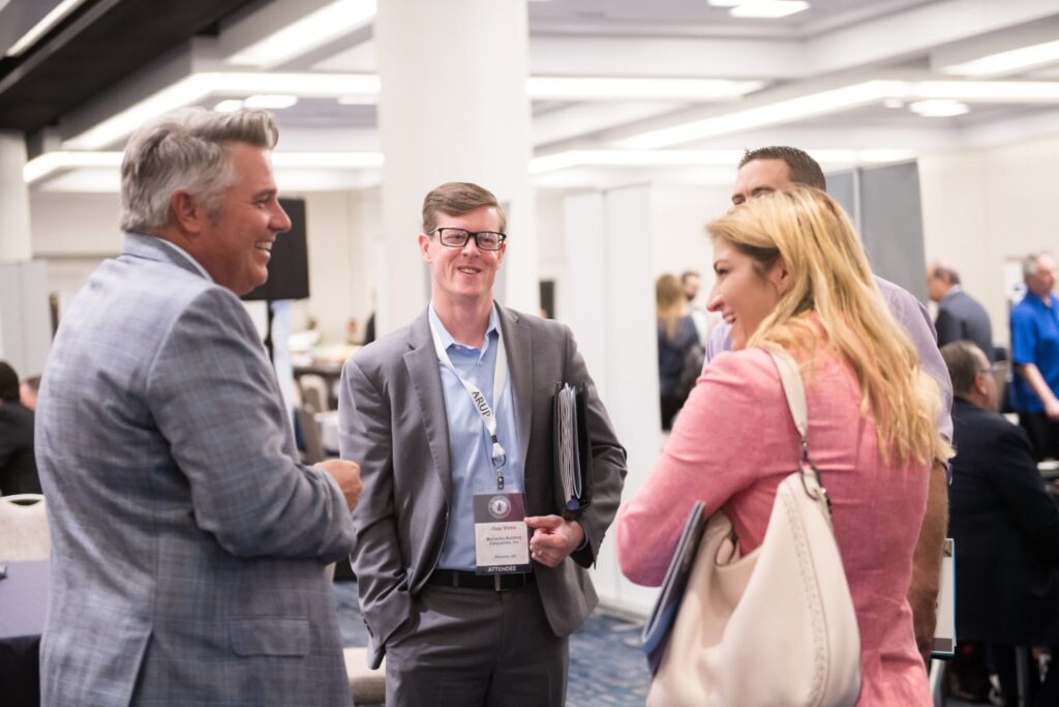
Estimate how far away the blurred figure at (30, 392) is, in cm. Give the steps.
Endpoints: (37, 374), (31, 410)
Actual span ≈ 20.8 cm
Span in pixels = √((37 - 31)² + (410 - 374)²) = 36 px
Focal length ≈ 1240 px
Distance = focal length · actual span / span in pixels = 1240 · 20.8 / 36 = 716.4 cm
